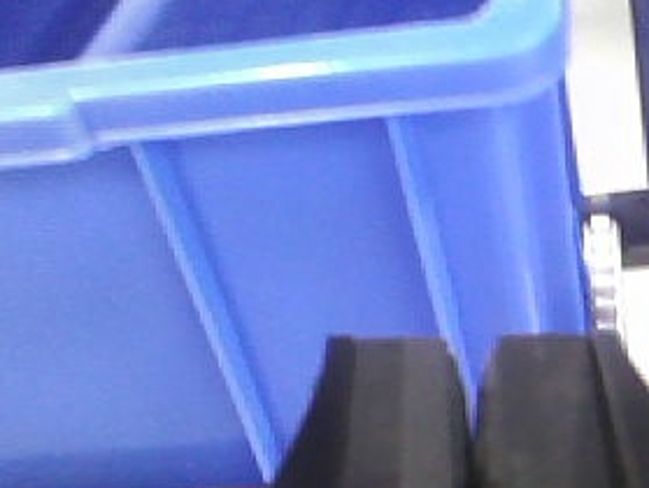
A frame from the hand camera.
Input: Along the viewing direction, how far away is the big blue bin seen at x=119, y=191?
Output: about 31.9 cm
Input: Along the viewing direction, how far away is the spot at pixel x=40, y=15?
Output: about 71.0 cm
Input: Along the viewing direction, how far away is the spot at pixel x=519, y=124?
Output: about 27.8 cm
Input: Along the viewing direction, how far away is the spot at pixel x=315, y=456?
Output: about 9.8 cm
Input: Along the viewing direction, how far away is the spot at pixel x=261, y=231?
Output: about 32.3 cm
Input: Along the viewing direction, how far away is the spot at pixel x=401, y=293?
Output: about 33.1 cm
